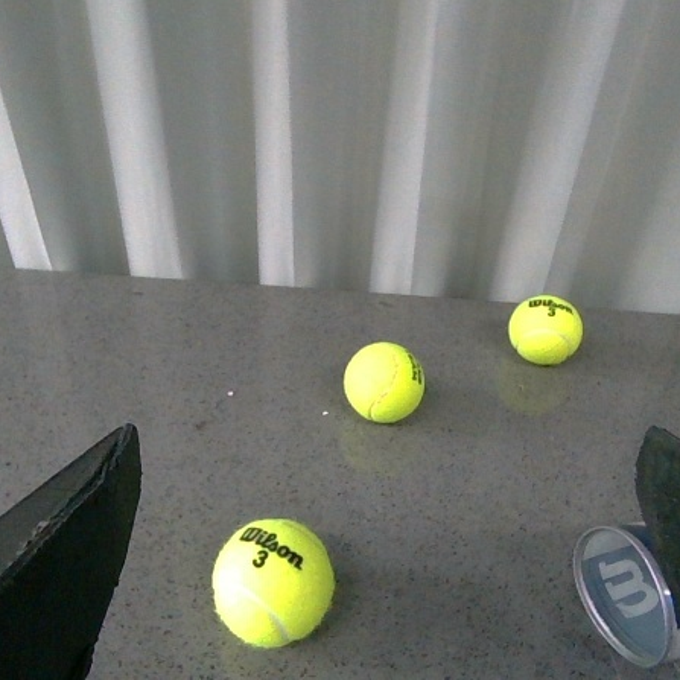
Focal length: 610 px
fingertip-to-yellow-green ball located at 273,569 distance (centimeters):
24.5
